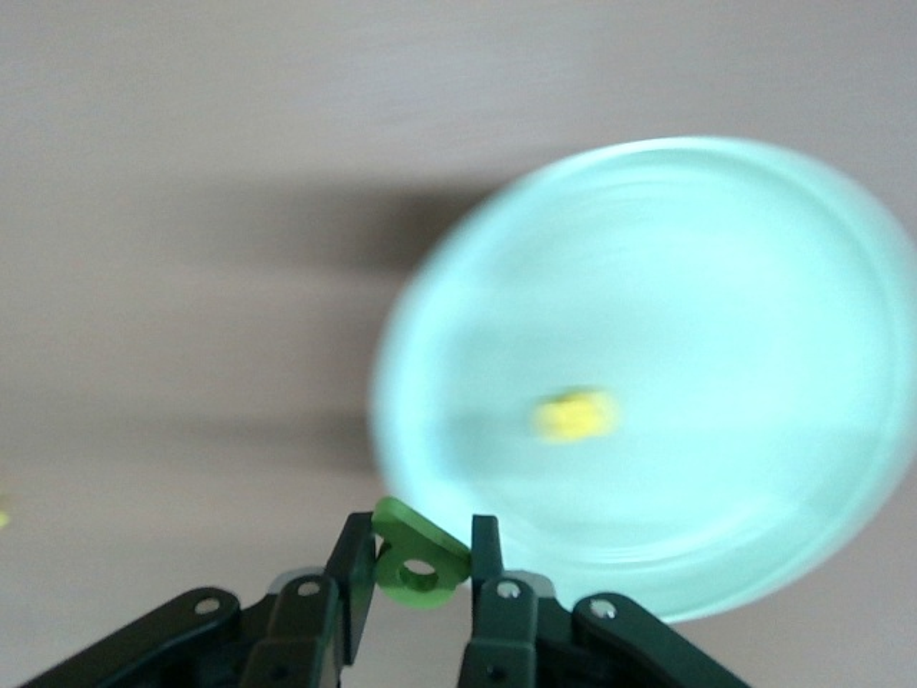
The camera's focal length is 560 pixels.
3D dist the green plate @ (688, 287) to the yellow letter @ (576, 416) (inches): 2.6
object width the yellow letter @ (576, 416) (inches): 0.8
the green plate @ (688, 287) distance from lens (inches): 8.4
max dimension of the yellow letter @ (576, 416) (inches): 1.4
